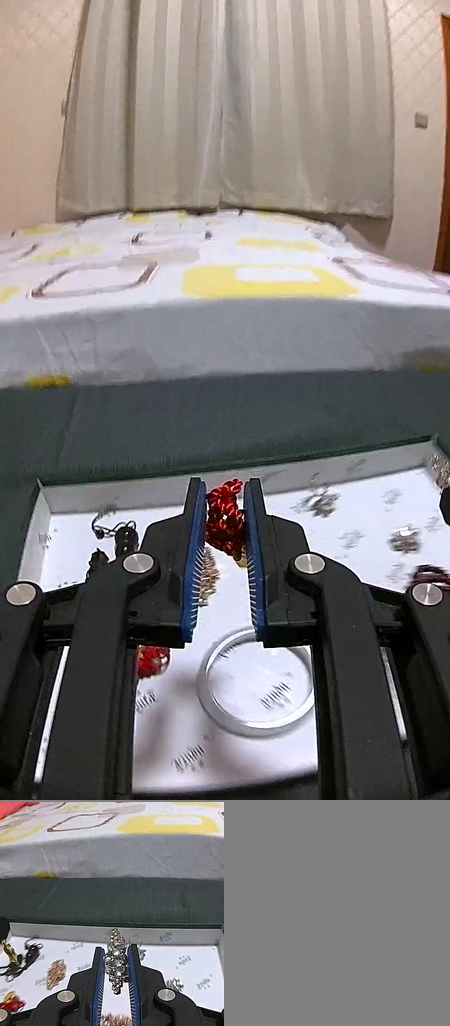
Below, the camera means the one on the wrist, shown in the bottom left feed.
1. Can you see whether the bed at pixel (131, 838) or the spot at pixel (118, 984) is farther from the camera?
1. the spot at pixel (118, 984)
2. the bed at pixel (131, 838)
2. the bed at pixel (131, 838)
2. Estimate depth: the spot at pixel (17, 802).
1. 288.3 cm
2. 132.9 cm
2. 132.9 cm
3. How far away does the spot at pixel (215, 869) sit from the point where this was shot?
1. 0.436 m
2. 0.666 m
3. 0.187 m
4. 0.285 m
1. 0.436 m
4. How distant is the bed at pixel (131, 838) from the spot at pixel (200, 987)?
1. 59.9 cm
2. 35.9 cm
2. 35.9 cm
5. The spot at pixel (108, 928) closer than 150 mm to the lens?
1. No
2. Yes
1. No
